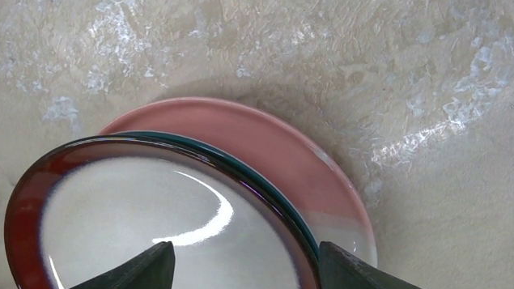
Q: Is the pink plate at <265, 134> more than 3 cm out of line with the gripper's direction of pointing?
A: No.
Q: Down or up: in the picture, where is the pink plate at <265, 134> compared with the red-black-rimmed plate at <167, 227>?
A: up
Q: From the red-black-rimmed plate at <167, 227>, is the gripper toward the left or right edge of the image?
A: right
